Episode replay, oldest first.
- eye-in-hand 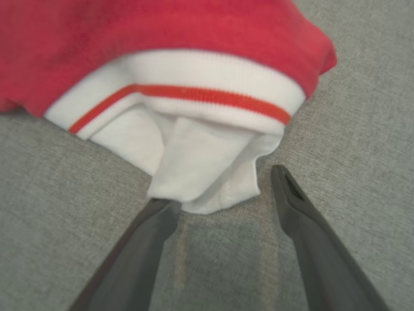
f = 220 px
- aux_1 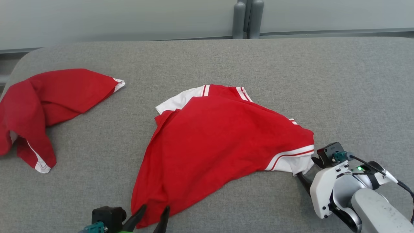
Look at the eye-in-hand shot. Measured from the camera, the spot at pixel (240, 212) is 9.6 cm away.
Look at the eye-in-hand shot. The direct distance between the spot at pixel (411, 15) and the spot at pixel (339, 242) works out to 15.3 cm.
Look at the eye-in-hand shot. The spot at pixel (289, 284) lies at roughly 9.0 cm from the camera.
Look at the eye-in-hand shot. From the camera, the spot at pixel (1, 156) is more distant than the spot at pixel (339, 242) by 4.3 cm.
